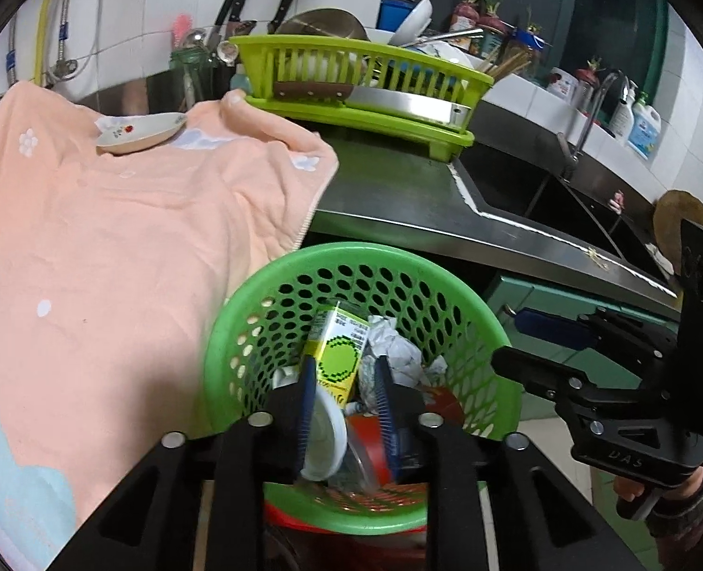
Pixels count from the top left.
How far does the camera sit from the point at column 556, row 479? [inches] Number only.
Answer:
1.7
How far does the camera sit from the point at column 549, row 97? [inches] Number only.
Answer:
21.3
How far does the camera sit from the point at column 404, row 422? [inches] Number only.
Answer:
3.0
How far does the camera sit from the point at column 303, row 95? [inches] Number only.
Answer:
14.2
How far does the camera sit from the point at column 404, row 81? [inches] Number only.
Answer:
14.0
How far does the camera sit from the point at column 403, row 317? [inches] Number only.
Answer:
13.8
